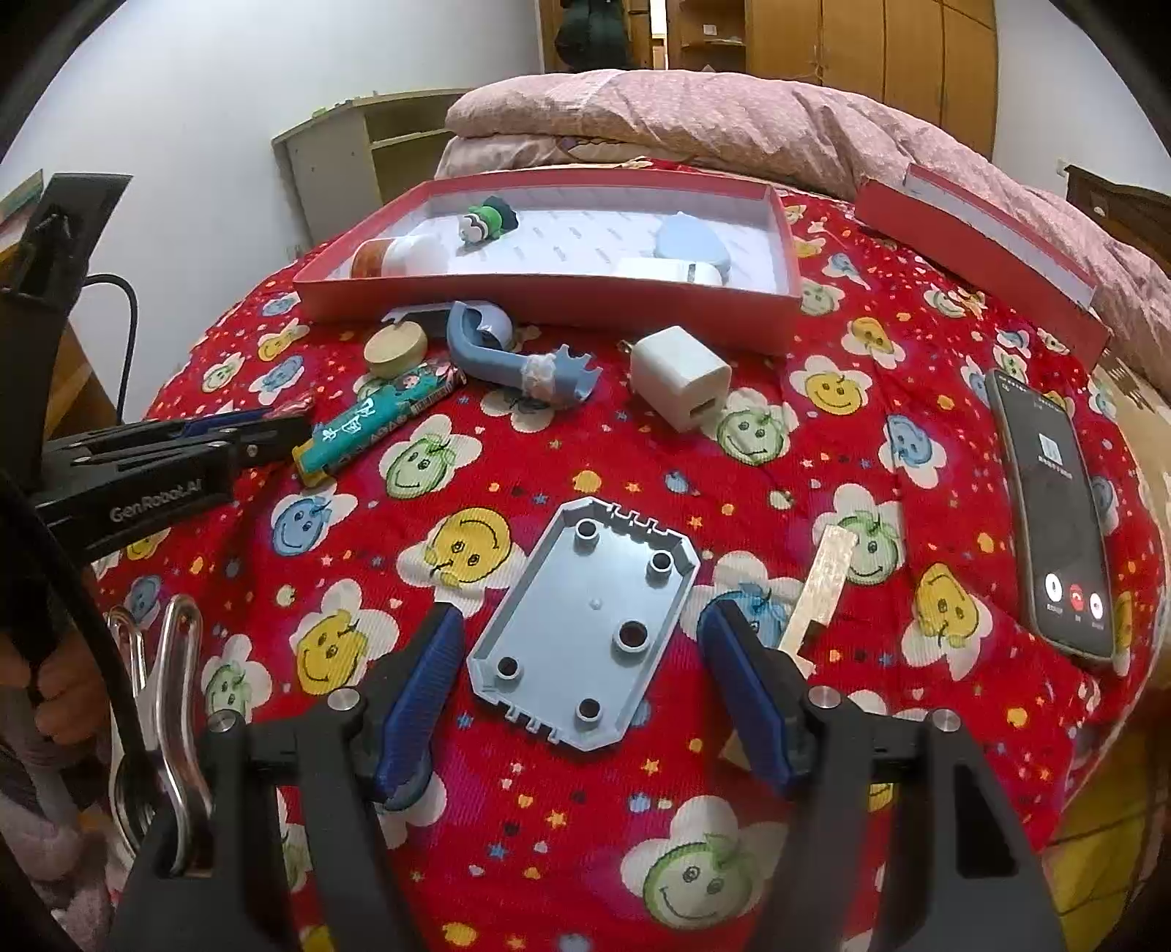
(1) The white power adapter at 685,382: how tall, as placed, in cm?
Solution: 2.3 centimetres
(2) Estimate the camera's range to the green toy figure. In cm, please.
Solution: 26.0 centimetres
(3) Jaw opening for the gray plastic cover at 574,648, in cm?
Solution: 4.5 centimetres
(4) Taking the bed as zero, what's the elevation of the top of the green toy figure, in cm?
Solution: 2.5 centimetres
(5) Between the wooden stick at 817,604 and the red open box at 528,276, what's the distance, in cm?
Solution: 16.5 centimetres
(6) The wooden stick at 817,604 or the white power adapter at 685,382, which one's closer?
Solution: the wooden stick
